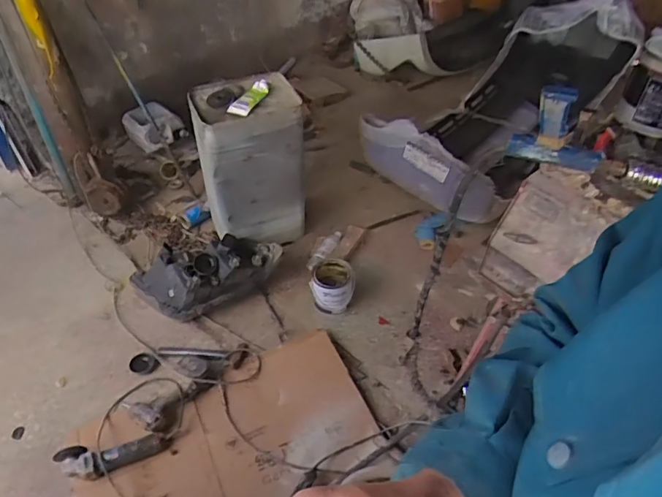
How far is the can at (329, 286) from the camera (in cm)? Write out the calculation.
Endpoints: (332, 258), (332, 314)
Actual span ≈ 20.8 cm
Span in pixels = 314 - 258 = 56 px
Focal length ≈ 510 px
Distance from the camera = focal length * actual span / span in pixels = 510 * 20.8 / 56 = 189.4 cm
